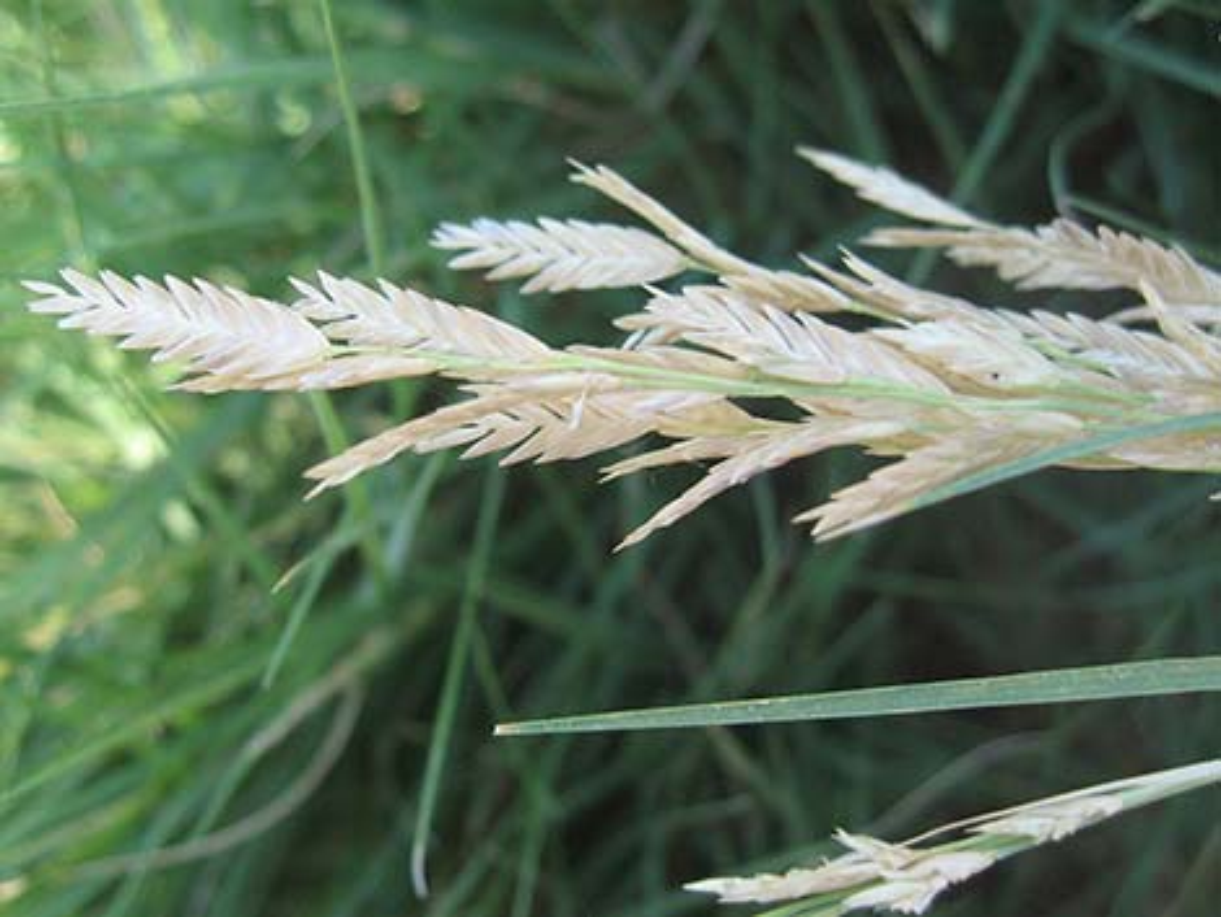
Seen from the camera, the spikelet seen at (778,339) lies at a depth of 9.9 cm.
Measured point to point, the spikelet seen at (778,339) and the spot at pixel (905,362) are 0.6 cm apart.
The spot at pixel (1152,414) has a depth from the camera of 10.0 cm.
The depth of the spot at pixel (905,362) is 10.1 cm.
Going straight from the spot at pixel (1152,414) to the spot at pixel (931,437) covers 0.9 cm.
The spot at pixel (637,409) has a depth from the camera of 9.8 cm.
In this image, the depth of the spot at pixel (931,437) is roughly 10.1 cm.
